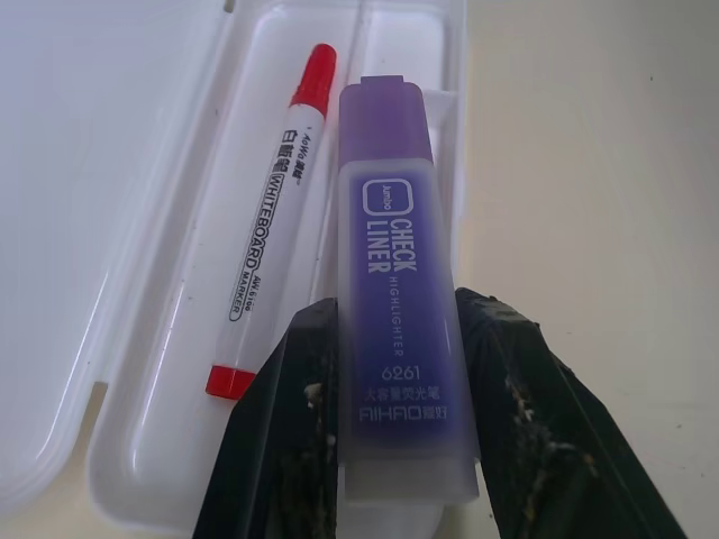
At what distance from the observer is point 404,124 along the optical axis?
11.6 cm

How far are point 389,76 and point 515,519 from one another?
0.376ft

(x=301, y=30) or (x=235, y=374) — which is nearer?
(x=235, y=374)

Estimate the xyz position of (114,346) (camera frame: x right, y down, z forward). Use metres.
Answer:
(-0.077, 0.024, 0.137)

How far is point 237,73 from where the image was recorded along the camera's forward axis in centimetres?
18.2

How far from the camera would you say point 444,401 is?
0.077m

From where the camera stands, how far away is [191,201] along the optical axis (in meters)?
0.160

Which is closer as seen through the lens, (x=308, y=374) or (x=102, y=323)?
(x=308, y=374)

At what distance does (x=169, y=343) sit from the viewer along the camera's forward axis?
14.2 cm

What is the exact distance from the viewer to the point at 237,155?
0.551 feet

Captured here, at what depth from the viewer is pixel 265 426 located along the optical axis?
62 millimetres

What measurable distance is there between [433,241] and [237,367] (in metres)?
0.070

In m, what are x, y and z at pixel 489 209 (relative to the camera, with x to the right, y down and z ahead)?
(0.047, -0.022, 0.160)

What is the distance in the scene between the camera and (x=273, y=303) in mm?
138

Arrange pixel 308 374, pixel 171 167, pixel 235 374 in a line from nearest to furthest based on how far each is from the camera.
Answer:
pixel 308 374, pixel 235 374, pixel 171 167

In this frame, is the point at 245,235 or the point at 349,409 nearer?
the point at 349,409

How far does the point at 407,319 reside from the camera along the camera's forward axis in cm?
8.4

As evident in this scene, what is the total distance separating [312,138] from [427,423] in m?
0.110

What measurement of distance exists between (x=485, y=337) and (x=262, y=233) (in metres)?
0.088

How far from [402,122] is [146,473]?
0.407 feet

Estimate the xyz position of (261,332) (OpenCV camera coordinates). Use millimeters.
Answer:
(-30, 19, 134)

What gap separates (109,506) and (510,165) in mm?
173

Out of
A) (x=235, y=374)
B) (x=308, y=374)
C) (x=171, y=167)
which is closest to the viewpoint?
(x=308, y=374)
